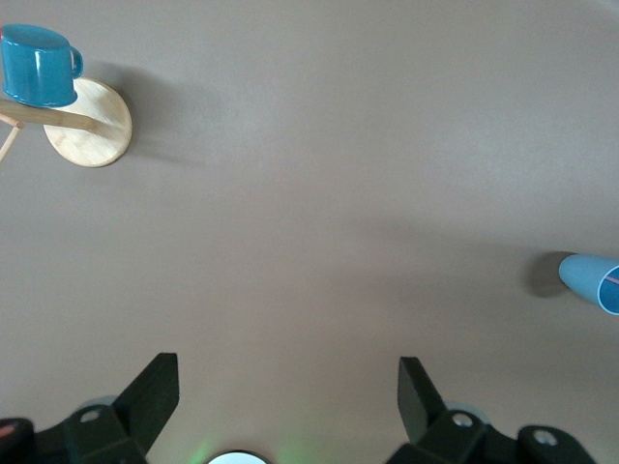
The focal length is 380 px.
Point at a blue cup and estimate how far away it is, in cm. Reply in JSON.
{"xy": [42, 65], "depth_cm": 42.2}
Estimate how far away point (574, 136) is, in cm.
59.1
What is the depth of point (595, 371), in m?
0.672
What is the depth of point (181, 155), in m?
0.590
